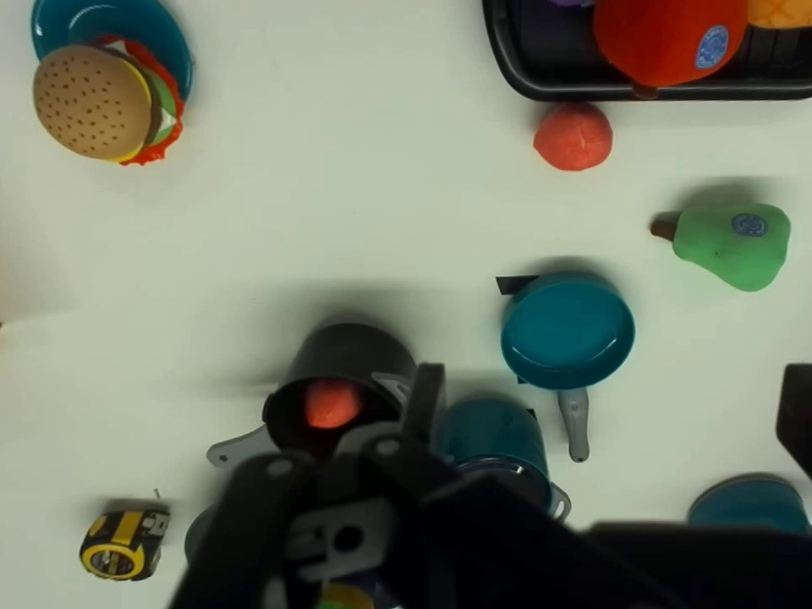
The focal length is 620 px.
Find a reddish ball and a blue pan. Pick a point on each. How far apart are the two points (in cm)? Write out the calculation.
Reddish ball: at (332, 403), depth ≈ 51.6 cm
Blue pan: at (569, 331), depth ≈ 54.4 cm
Difference in the image plane ≈ 20.9 cm
Depth difference = 54.4 − 51.6 = 2.8 cm
Total distance = √(difference in the image plane² + depth difference²) = √(20.9² + 2.8²) = 21.1 cm
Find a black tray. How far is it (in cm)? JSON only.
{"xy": [782, 90], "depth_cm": 42.0}
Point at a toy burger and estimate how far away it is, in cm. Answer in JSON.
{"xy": [93, 101], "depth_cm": 37.2}
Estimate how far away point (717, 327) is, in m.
0.555
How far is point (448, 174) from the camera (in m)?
0.470
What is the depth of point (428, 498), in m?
0.094
